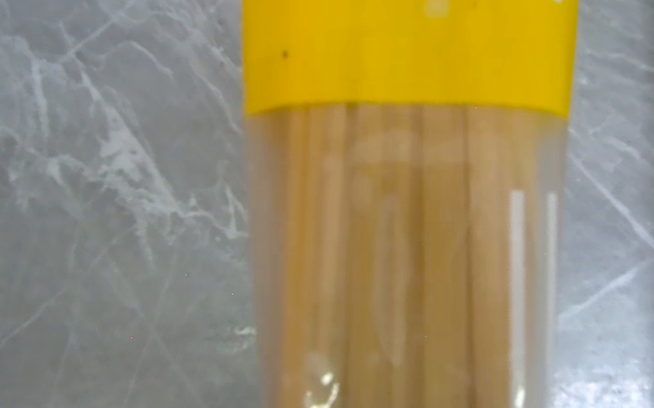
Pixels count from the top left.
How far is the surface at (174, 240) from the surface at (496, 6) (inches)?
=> 3.6 in
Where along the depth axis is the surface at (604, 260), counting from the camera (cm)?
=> 9.5 cm
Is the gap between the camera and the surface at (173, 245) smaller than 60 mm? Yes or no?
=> No
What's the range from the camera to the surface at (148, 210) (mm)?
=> 120 mm
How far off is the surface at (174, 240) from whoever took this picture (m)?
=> 0.119 m
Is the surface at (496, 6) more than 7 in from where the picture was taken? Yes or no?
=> No
